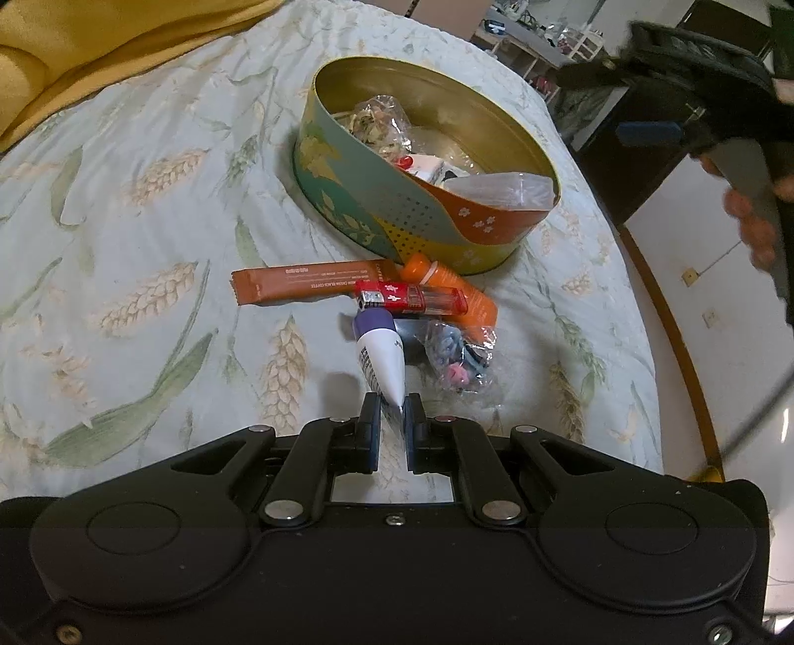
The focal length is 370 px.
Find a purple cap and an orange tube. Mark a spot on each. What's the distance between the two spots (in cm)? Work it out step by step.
Purple cap: at (370, 319), depth ≈ 18.5 cm
Orange tube: at (420, 272), depth ≈ 28.4 cm
Difference in the image plane ≈ 4.7 cm
Depth difference = 28.4 - 18.5 = 9.9 cm
Distance = √(difference in the image plane² + depth difference²) = √(4.7² + 9.9²) = 11.0 cm
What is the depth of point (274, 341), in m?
0.221
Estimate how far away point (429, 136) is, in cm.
43.2
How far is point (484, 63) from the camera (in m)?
0.750
